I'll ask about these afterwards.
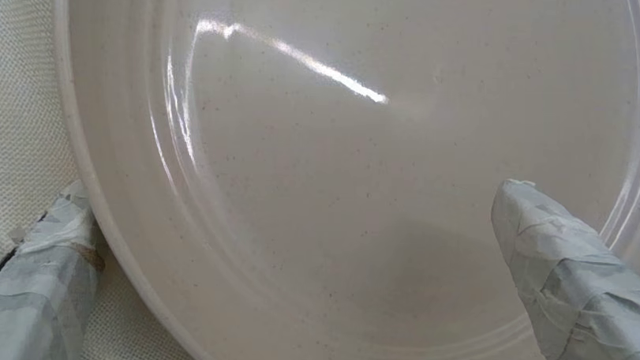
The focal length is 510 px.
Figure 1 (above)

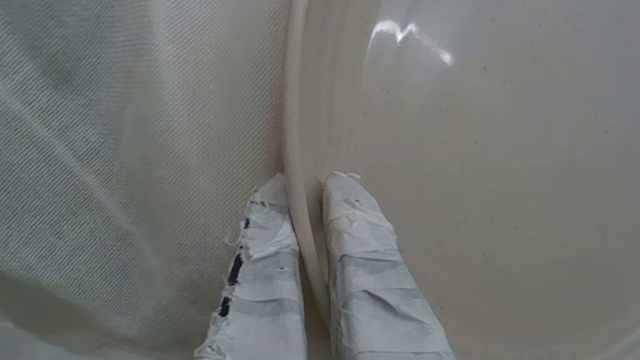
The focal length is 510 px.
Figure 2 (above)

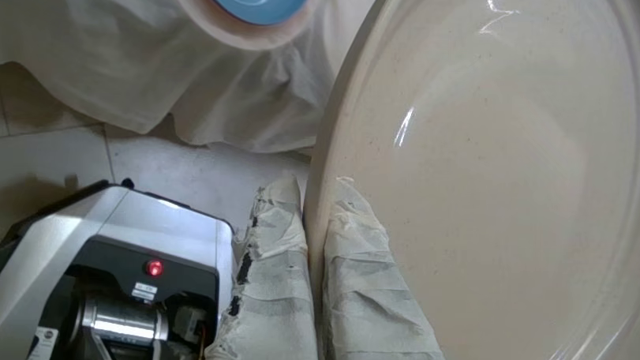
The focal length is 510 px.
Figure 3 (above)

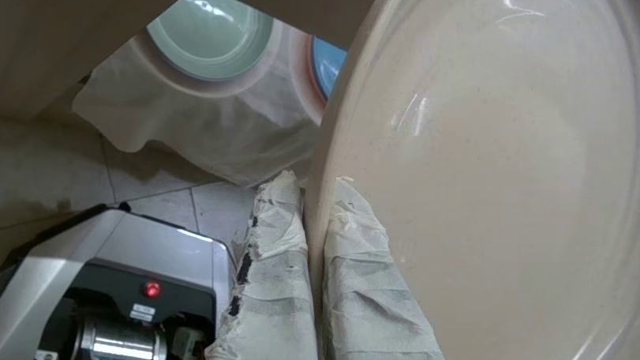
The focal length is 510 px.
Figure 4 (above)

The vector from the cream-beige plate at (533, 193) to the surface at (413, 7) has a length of 3.2 in.
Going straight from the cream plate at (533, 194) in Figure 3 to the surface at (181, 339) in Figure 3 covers 35.4 in.
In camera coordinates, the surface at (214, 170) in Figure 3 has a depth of 47.2 in.
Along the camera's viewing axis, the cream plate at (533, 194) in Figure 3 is 7.4 in out.
